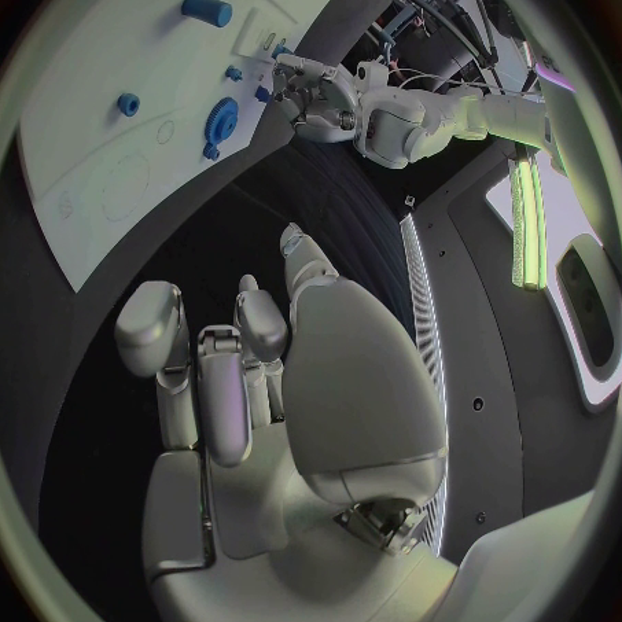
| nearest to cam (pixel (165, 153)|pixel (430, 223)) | pixel (165, 153) |
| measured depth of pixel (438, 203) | 225.3 centimetres |
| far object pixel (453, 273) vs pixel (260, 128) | pixel (453, 273) |
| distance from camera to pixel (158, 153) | 13.1 centimetres |
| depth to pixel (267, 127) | 37.6 centimetres |
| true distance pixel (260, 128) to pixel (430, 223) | 273.5 centimetres |
